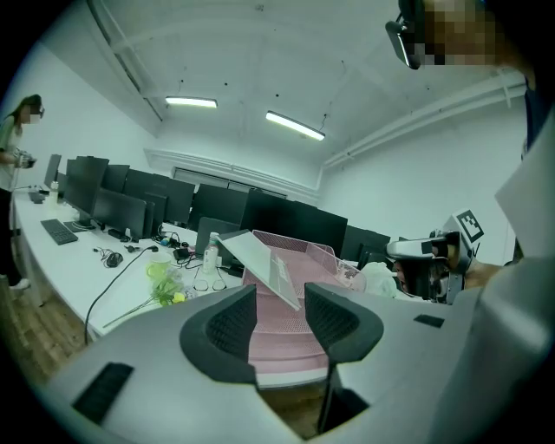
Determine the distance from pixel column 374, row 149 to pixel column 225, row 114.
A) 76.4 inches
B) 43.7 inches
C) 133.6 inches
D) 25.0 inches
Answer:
C
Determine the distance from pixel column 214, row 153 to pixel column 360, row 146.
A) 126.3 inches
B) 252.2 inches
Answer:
A
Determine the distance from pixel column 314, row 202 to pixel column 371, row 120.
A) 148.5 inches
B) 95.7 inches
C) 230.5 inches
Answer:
B
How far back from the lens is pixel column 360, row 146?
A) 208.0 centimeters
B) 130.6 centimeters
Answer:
A
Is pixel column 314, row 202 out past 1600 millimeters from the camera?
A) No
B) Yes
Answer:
B
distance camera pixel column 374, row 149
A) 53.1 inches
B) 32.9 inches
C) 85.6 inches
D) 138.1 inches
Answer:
C
